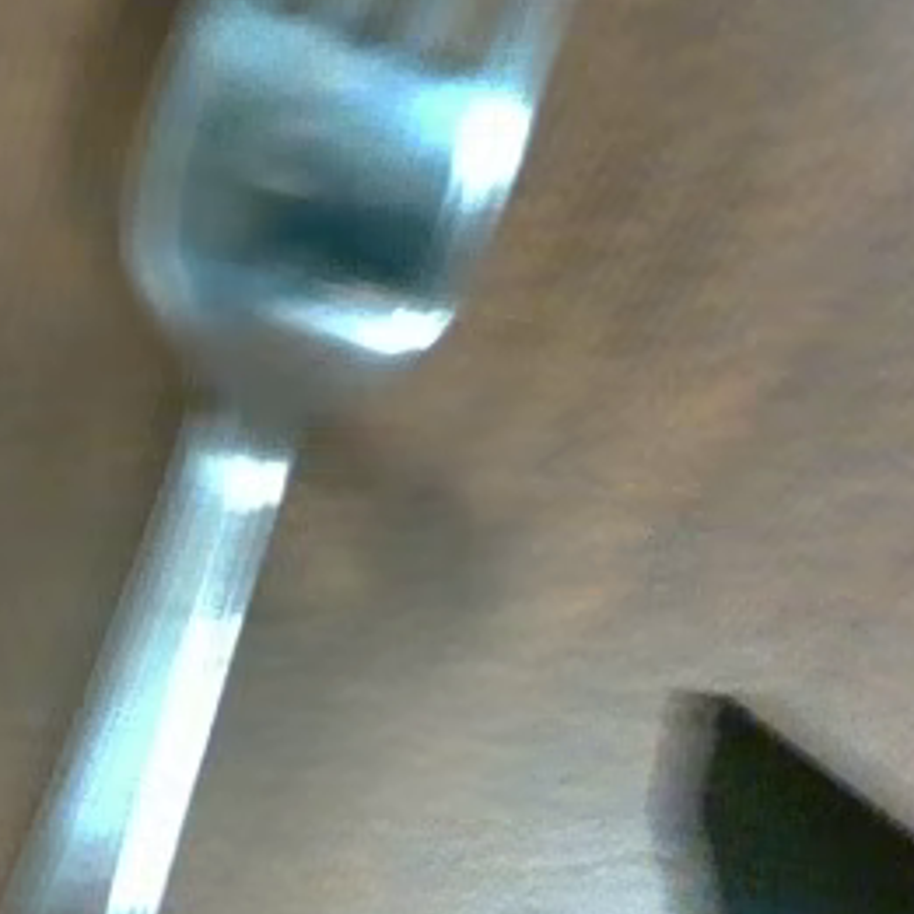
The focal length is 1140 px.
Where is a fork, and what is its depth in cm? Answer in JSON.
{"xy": [365, 33], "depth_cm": 9.6}
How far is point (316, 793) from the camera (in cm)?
13.8
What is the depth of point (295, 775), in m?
0.137
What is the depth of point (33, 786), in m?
0.148
